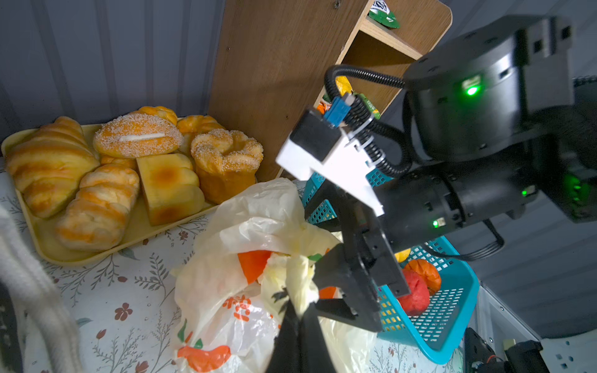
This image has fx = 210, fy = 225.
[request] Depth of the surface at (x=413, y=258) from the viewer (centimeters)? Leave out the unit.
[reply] 49.3
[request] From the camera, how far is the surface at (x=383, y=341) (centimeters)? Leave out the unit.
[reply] 36.8
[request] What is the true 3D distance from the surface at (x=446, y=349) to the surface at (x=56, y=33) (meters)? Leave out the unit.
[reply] 0.637
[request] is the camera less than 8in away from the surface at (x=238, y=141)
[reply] no
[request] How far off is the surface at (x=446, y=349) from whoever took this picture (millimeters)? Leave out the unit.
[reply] 288
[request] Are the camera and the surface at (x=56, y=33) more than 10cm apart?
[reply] yes
